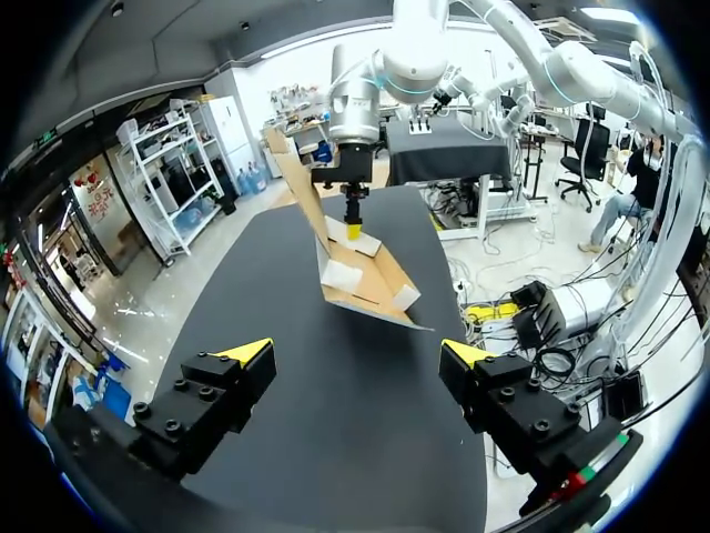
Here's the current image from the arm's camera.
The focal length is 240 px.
Guess how far pixel (x=252, y=136) is from the lens. Approximately 3.88 m
Estimate the distance from the camera to pixel (x=338, y=314). Approximately 0.45 m
Which of pixel (x=391, y=172) or pixel (x=284, y=198) is the shorter distance from the camera? Pixel (x=391, y=172)
Quick one: depth of pixel (x=234, y=239)? Approximately 2.55 m
